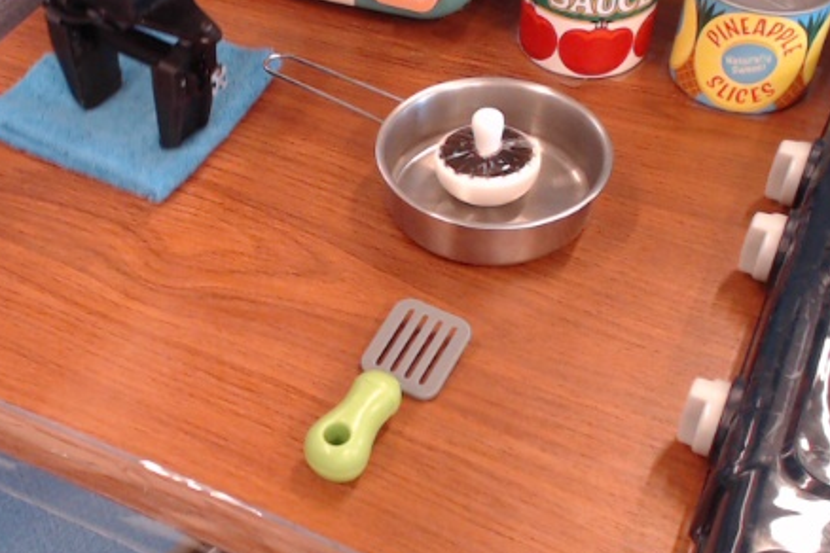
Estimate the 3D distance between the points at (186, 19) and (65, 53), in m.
0.073
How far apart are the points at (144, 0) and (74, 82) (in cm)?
6.5
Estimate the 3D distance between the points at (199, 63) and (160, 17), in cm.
2.5
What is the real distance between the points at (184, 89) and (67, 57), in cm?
6.8
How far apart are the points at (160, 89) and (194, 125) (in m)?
0.034
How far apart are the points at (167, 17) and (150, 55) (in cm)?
2.4
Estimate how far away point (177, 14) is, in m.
0.496
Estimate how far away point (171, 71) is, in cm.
49.2
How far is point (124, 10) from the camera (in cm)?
49.5
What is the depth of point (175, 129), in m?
0.514
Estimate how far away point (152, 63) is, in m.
0.499
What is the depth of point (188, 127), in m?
0.529
